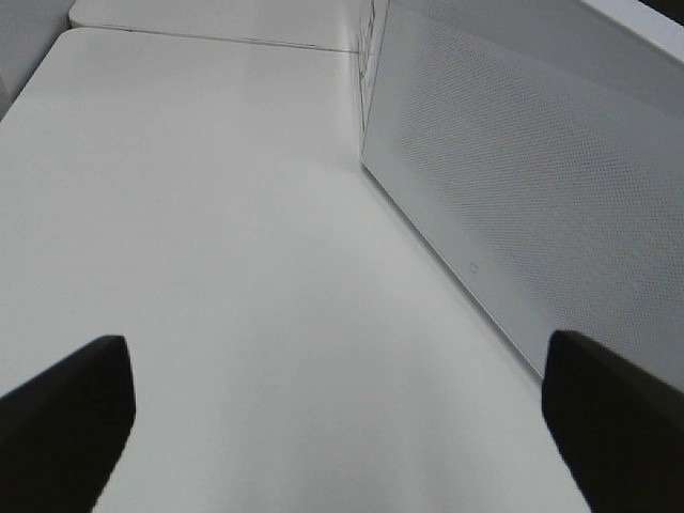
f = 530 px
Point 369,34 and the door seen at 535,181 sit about 0.290 meters from each other.
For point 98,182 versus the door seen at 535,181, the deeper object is point 98,182.
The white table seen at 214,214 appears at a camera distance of 0.451 meters.
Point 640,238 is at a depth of 0.271 meters.
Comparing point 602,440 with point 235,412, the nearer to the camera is point 602,440.
